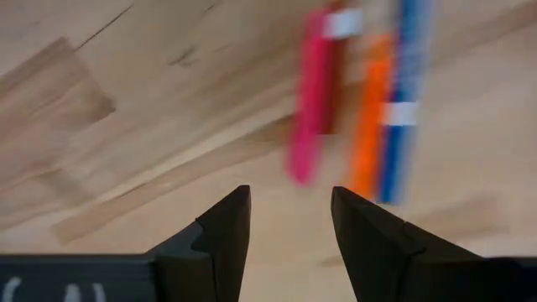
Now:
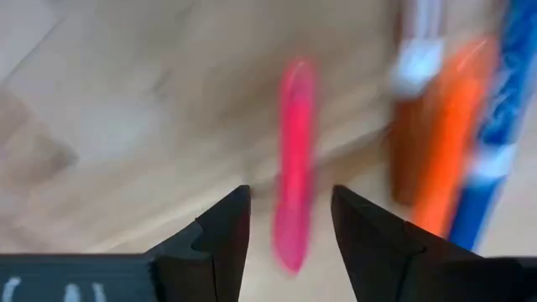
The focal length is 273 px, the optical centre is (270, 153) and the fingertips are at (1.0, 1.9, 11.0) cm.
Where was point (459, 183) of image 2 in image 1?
[383, 127]
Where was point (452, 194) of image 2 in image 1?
[379, 136]
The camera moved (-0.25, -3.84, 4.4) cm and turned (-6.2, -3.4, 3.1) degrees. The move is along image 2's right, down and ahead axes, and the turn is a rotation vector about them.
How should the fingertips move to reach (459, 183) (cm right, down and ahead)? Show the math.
Match in image 1: (383, 127)
Lens distortion: small
Corrected for the turn = (383, 127) rotated by (6.2, 3.4, -3.1) degrees = (402, 89)
Parallax in y = 89 - 183 = -94 px
Pixels from centre = 89 - 153 = -64 px
Depth = (focal length * move down - pixels from centre * move ahead) / parallax = (273 * (-3.84) - (-64) * 4.4) / (-94) = (-1048.32 - (-281.6)) / (-94) = -766.72 / (-94) = 8.2 cm
Right of the camera = (x - centre x) * depth / focal length = (459 - 270) * 8.2 / 273 = 5.7 cm
Down from the camera = (y - centre y) * depth / focal length = (183 - 153) * 8.2 / 273 = 0.9 cm
Offset = (right, down, depth) - fingertips = (5.7, 0.9, 8.2) - (1.0, 1.9, 11.0) = (4.7, -1.0, -2.8) cm
Between the fingers? no
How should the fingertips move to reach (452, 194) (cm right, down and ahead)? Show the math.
Match in image 1: (379, 136)
Lens distortion: small
Corrected for the turn = (379, 136) rotated by (6.2, 3.4, -3.1) degrees = (398, 99)
Parallax in y = 99 - 194 = -95 px
Pixels from centre = 99 - 153 = -54 px
Depth = (focal length * move down - pixels from centre * move ahead) / parallax = (273 * (-3.84) - (-54) * 4.4) / (-95) = (-1048.32 - (-237.6)) / (-95) = -810.72 / (-95) = 8.5 cm
Right of the camera = (x - centre x) * depth / focal length = (452 - 270) * 8.5 / 273 = 5.7 cm
Down from the camera = (y - centre y) * depth / focal length = (194 - 153) * 8.5 / 273 = 1.3 cm
Offset = (right, down, depth) - fingertips = (5.7, 1.3, 8.5) - (1.0, 1.9, 11.0) = (4.7, -0.6, -2.5) cm
Between the fingers? maybe
